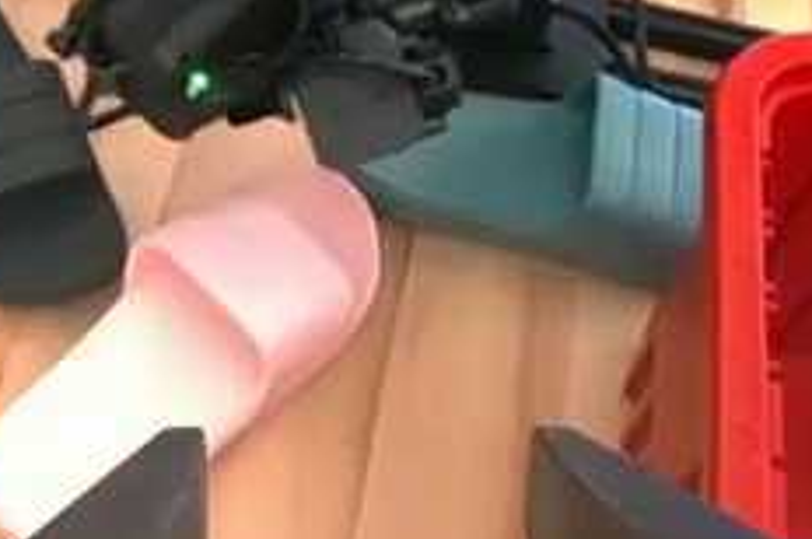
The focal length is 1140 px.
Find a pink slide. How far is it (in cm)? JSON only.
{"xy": [250, 292], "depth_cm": 56.0}
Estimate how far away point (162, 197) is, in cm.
63.8
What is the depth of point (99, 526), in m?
0.082
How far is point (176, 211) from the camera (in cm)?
63.3
